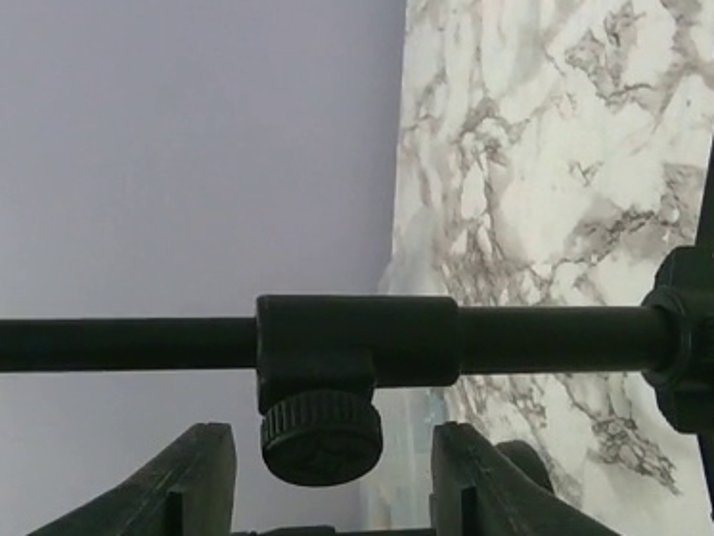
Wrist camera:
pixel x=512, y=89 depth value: 45.8 centimeters.
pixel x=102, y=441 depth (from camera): 84.8 centimeters.
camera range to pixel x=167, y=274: 82.2 centimeters.
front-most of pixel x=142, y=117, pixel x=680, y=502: Pixel x=680, y=502.
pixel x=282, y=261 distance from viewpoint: 83.6 centimeters.
